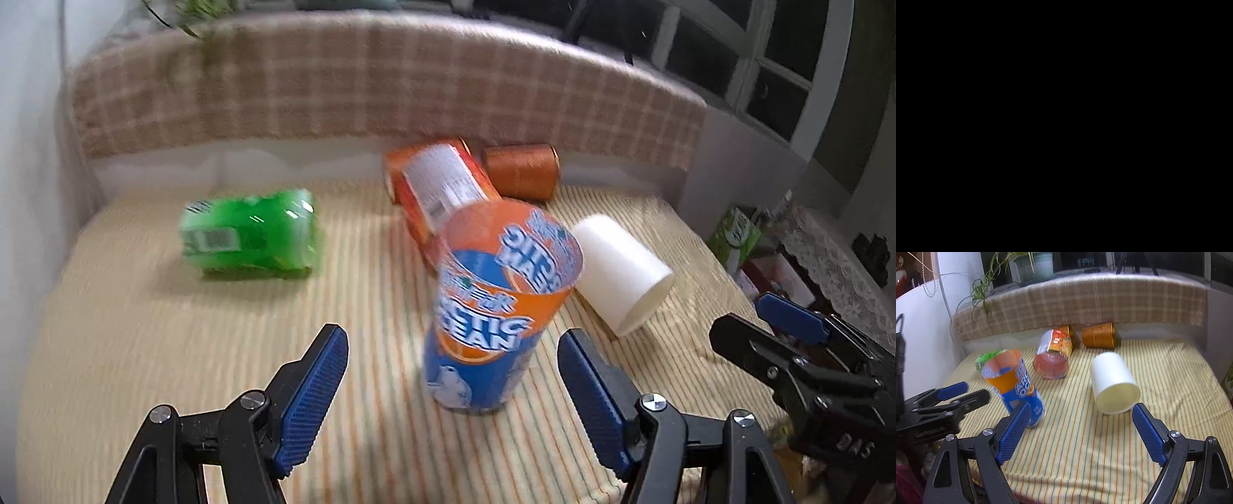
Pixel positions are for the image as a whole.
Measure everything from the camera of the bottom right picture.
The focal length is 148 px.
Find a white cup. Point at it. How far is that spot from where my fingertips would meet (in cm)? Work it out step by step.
Where the fingertips would meet: at (1082, 401), depth: about 12.9 cm
White cup: at (1112, 385), depth: about 20.1 cm
Ahead = object depth - fingertip depth = 20.1 - 12.9 = 7.2 cm
Right of the fingertips: about 4.3 cm
Down from the fingertips: about -0.3 cm
Distance = sqrt(ahead^2 + right^2 + down^2) = sqrt(7.2^2 + 4.3^2 + (-0.3)^2) = 8.4 cm
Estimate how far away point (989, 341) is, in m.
0.495
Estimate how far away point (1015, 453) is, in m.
0.193
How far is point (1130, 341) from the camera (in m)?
0.416
